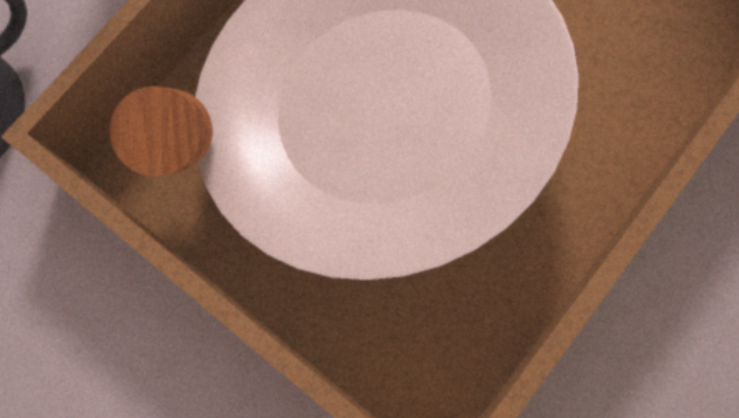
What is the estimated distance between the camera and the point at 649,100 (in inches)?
19.55

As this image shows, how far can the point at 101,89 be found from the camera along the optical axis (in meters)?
0.471

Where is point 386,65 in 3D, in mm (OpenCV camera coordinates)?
(10, -82, 465)

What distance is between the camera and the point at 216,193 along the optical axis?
1.452ft

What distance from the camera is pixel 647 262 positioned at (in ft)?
1.560

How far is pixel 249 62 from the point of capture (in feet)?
1.564

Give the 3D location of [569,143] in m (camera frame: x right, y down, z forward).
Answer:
(0.121, -0.040, 0.493)

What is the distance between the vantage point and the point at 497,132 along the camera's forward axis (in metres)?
0.433

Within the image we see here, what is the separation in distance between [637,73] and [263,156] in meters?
0.234

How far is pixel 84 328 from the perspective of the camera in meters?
0.487

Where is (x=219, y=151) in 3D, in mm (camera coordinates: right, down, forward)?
(-84, -32, 455)

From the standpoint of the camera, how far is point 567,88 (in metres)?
0.420

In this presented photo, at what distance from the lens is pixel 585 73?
50.3 cm
